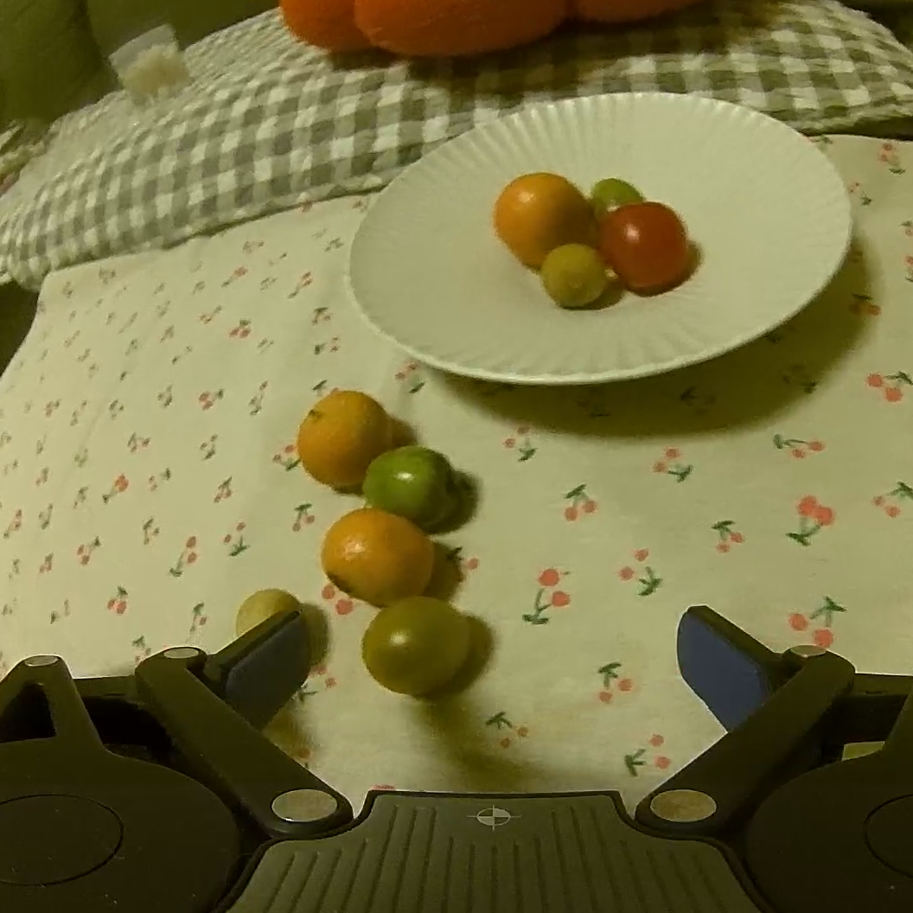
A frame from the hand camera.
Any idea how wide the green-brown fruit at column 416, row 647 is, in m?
Approx. 0.030 meters
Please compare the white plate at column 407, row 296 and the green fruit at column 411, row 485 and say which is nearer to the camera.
The green fruit
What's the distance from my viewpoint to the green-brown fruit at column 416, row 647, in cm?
Approx. 17.5 centimeters
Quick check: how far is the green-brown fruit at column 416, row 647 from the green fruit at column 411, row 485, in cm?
Approx. 5.5 centimeters
